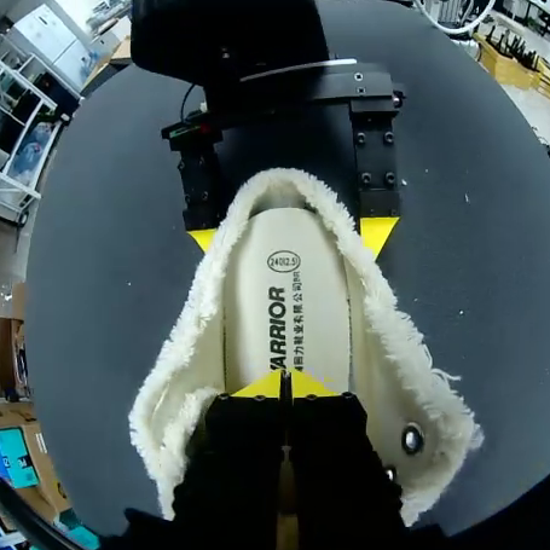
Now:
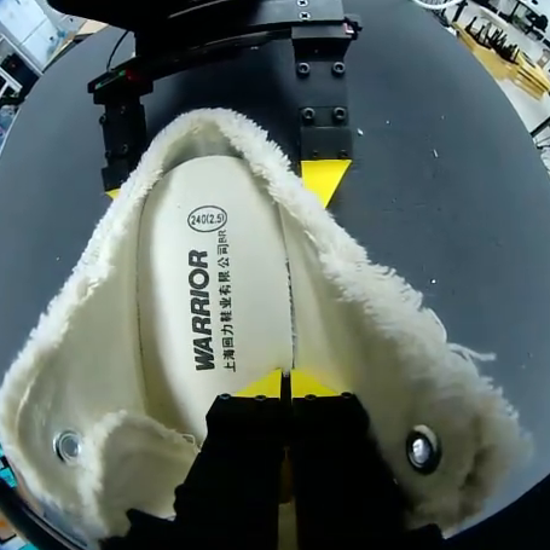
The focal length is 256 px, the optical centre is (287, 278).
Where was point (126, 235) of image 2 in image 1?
[224, 277]
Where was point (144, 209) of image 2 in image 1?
[233, 254]
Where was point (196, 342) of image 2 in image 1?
[272, 360]
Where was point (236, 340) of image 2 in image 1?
[305, 358]
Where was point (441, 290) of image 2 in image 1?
[469, 319]
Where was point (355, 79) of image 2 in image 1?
[401, 133]
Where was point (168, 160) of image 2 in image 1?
[251, 211]
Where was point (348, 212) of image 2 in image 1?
[395, 256]
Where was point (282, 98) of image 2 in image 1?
[337, 150]
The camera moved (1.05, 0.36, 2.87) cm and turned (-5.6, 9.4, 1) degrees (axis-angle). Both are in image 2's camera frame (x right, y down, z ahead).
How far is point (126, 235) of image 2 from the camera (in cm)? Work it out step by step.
In image 1: (224, 277)
Lens distortion: too large to triangulate
Estimated depth ~ 8.0 cm
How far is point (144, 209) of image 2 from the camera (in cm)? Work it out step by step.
In image 1: (233, 254)
Lens distortion: too large to triangulate
Estimated depth ~ 9.5 cm
